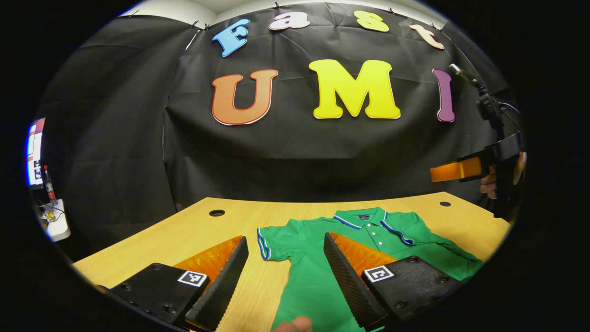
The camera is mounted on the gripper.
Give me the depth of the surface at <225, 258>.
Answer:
85 mm
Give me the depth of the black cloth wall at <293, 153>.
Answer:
570 mm
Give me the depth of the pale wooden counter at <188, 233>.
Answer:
283 mm
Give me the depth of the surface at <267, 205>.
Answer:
526 mm
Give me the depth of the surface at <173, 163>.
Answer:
573 mm
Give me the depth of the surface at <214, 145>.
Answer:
582 mm
